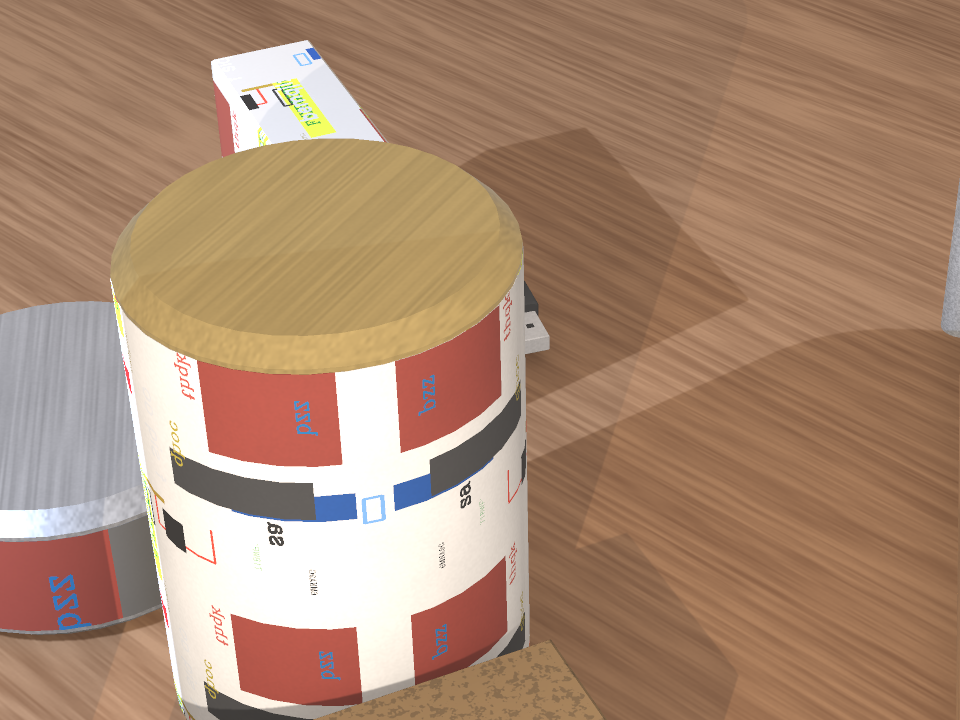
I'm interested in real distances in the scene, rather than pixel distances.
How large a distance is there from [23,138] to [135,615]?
0.23 metres

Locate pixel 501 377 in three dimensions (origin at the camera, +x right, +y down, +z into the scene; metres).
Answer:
(0.004, 0.003, 0.361)

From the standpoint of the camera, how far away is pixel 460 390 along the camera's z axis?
0.35 m

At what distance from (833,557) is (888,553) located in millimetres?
12

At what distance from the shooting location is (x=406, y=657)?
0.38 m

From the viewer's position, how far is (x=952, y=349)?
0.52 meters

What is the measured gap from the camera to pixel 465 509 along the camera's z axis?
36.7 centimetres

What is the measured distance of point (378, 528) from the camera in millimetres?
358

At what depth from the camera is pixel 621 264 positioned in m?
0.55

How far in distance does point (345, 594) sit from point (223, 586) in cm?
2.3

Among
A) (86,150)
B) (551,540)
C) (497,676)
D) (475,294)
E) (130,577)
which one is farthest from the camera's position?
(86,150)

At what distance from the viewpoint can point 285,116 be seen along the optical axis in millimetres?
478

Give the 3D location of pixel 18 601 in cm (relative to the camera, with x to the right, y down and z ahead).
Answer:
(-9.7, 5.1, 42.9)

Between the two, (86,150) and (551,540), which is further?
(86,150)

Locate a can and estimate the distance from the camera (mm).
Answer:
(328,423), 342 mm

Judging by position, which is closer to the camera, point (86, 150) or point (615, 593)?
point (615, 593)

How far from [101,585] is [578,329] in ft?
0.51

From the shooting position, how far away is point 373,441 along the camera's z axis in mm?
346
